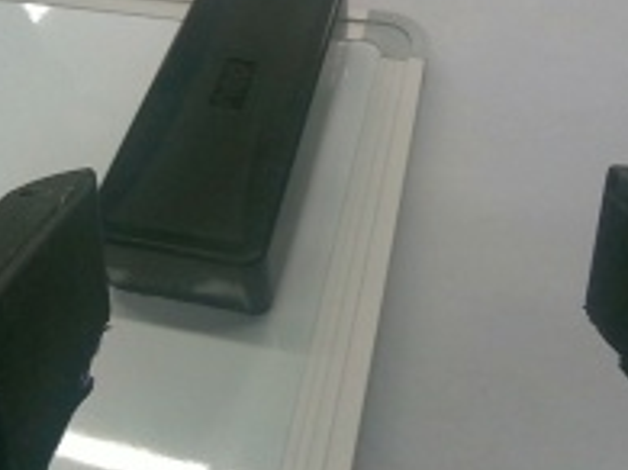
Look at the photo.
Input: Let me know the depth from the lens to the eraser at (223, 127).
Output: 201mm.
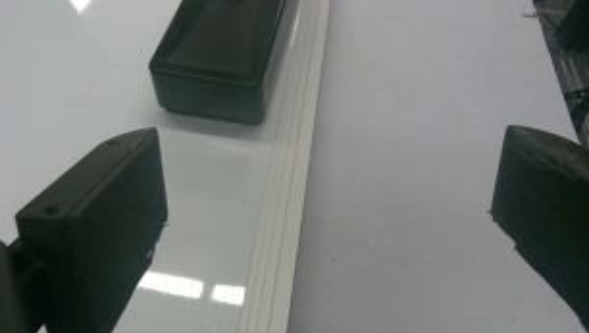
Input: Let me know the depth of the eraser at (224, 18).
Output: 196mm.
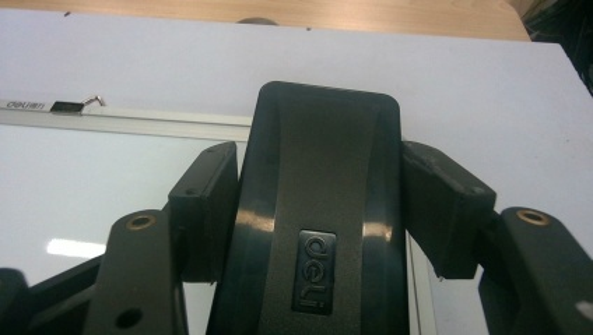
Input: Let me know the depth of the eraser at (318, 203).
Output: 79mm.
